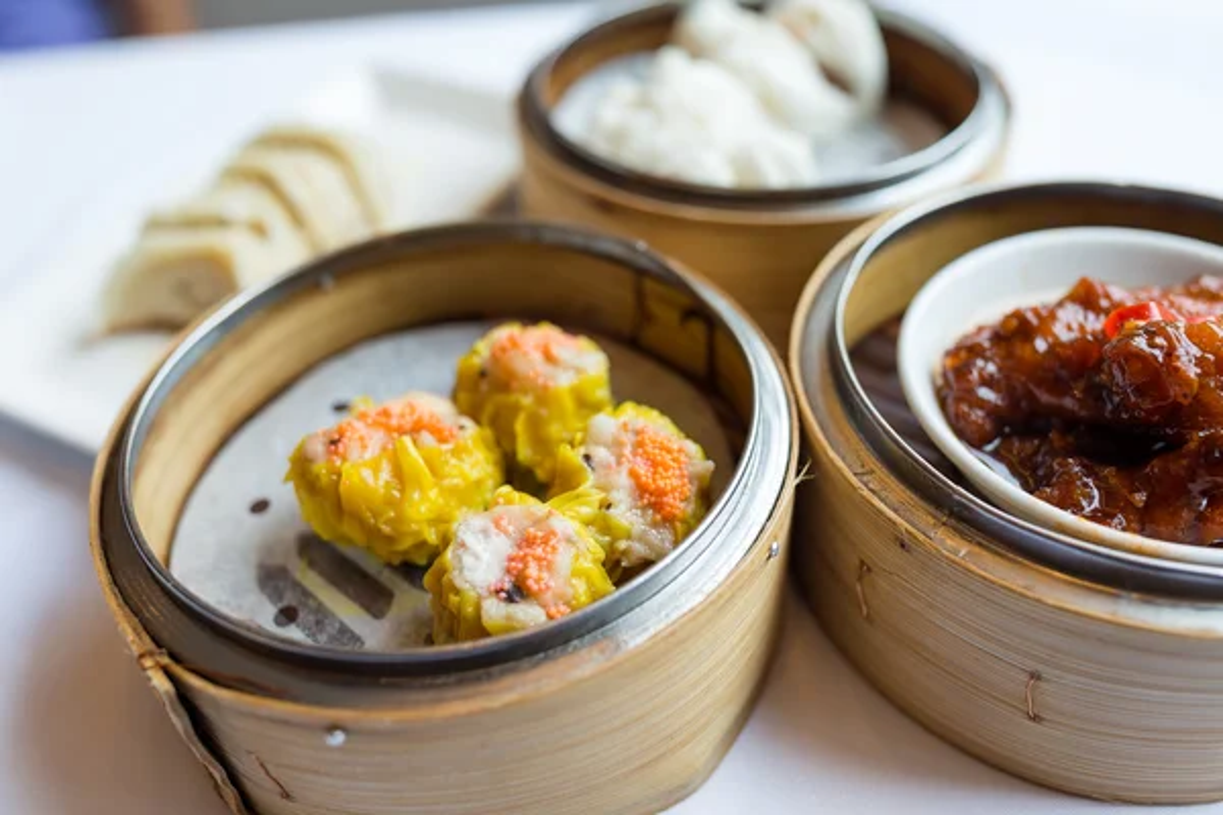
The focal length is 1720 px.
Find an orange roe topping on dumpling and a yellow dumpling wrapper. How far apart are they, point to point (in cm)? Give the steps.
Orange roe topping on dumpling: at (388, 426), depth ~ 38.7 cm
Yellow dumpling wrapper: at (396, 477), depth ~ 37.8 cm
Difference across the image ~ 1.1 cm
Depth difference = 38.7 - 37.8 = 0.9 cm
Straight-line distance = sqrt(difference across the image**2 + depth difference**2) = sqrt(1.1**2 + 0.9**2) = 1.4 cm
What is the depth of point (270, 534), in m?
0.402
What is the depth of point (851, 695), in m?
0.384
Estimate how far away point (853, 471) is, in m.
0.359
